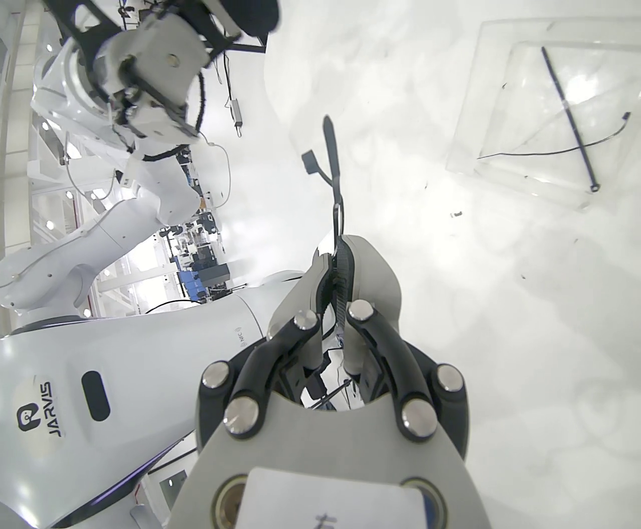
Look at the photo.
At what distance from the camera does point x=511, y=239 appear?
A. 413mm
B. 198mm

B

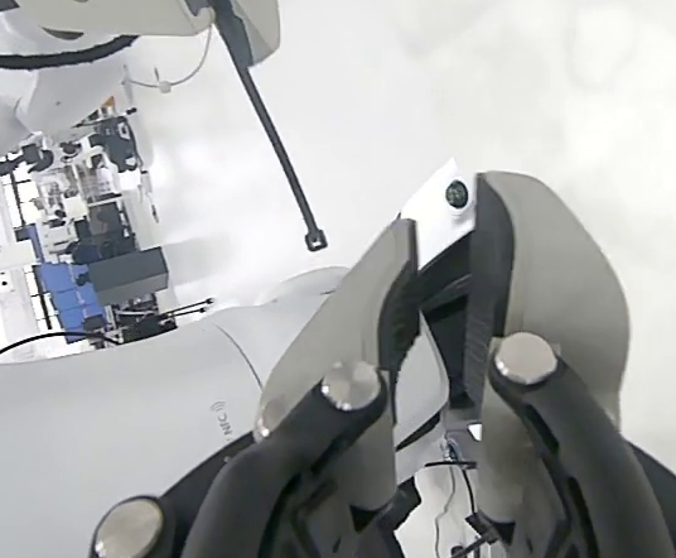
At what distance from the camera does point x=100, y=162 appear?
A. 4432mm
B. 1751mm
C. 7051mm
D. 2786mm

A

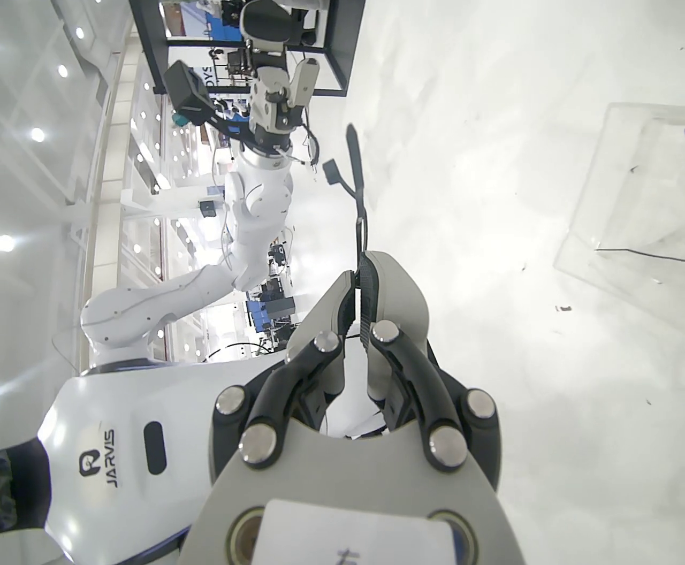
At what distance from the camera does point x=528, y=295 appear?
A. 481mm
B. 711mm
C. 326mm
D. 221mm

D

